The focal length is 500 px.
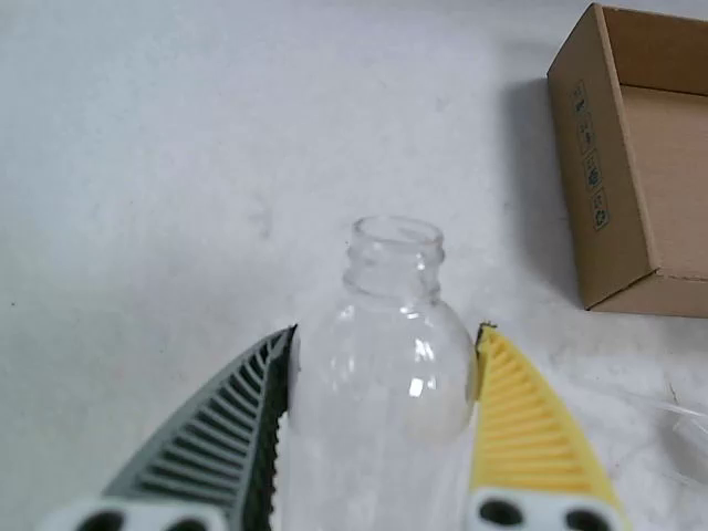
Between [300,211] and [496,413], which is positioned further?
[300,211]

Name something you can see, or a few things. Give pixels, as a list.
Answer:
- clear bottle (383,365)

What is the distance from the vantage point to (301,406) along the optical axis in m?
0.126

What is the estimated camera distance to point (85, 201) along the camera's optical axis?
0.791ft

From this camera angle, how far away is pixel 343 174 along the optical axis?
26.5 cm

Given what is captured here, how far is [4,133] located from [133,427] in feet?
0.552

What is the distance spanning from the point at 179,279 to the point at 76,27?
179 millimetres

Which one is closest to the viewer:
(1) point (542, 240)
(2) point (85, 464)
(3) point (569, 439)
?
(3) point (569, 439)

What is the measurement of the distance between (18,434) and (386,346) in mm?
161

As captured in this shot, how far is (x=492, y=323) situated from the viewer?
236 millimetres

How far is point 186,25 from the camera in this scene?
0.303 meters

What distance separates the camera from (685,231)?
0.894ft

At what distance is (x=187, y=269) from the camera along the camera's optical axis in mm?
231

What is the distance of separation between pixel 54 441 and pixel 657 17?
1.167 feet

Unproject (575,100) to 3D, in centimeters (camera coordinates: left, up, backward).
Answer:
(-11.9, 9.0, -27.1)

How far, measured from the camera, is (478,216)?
0.263 metres

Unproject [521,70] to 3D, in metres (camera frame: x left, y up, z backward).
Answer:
(-0.105, 0.124, -0.318)

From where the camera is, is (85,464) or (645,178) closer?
(85,464)
